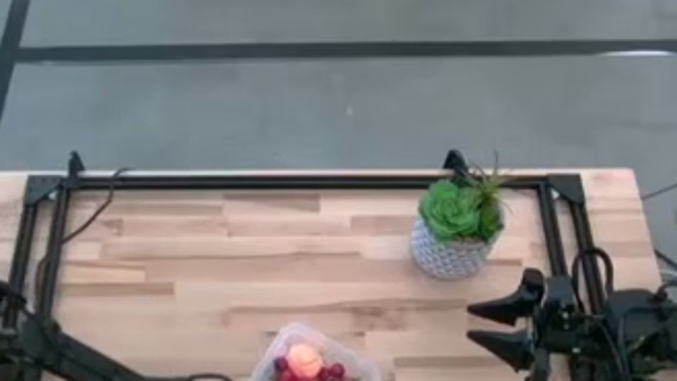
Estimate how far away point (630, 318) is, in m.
0.753
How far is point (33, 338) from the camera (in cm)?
67.1
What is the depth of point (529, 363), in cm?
82.4
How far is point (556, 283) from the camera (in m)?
0.814
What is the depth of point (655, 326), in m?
0.746
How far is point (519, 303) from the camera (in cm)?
87.9
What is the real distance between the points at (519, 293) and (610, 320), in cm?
12.5
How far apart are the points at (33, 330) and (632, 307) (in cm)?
66.6
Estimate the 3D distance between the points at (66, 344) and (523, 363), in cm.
55.1
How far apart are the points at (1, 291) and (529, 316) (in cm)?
65.6
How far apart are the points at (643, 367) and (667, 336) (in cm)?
10.6
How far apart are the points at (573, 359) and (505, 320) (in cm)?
10.0
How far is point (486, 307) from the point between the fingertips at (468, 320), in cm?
3.3
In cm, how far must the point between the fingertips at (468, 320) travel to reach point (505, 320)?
6.2
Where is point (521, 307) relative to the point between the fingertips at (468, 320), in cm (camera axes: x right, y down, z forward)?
7.5, -1.6, 0.9
